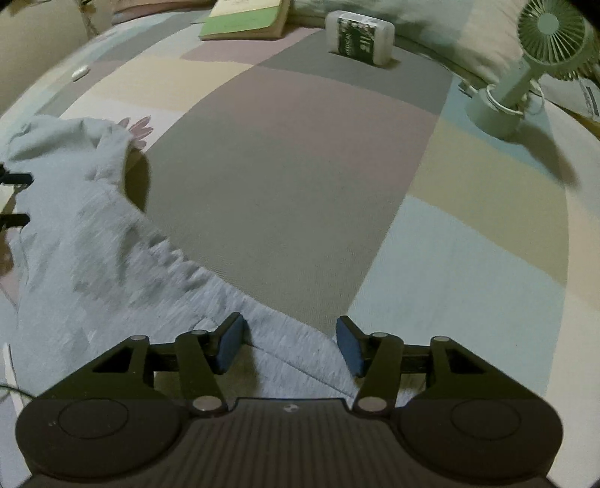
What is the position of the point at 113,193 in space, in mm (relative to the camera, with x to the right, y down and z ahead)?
(-136, -49, 177)

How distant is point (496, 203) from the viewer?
20.6 cm

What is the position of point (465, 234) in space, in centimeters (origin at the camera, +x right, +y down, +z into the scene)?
(13.9, -2.0, 19.2)

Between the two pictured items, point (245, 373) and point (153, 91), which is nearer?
point (245, 373)

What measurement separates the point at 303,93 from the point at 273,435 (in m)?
0.314

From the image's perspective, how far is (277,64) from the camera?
30.9 centimetres

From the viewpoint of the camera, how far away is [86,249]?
0.536 feet

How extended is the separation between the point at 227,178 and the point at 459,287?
198 millimetres

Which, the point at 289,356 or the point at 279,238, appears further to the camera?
the point at 279,238

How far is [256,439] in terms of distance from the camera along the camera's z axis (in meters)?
0.045

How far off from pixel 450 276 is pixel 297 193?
0.425 ft

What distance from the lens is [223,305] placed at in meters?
0.151

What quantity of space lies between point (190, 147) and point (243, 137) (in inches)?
2.06

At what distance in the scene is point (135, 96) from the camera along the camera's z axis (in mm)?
301

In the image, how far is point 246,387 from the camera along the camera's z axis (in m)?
0.131

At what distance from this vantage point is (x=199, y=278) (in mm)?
156

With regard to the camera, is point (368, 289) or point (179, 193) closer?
point (368, 289)

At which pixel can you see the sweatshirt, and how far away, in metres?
(93, 244), 0.165 metres
